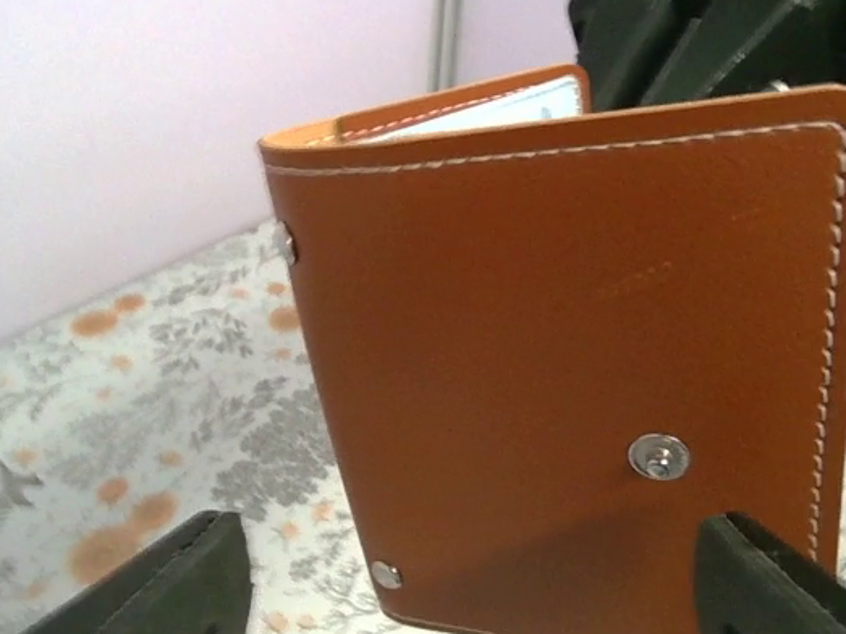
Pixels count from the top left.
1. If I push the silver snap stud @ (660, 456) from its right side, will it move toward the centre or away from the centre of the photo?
Toward the centre
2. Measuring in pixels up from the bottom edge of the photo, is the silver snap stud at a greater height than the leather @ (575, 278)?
No
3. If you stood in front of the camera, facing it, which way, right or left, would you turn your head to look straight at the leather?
Left
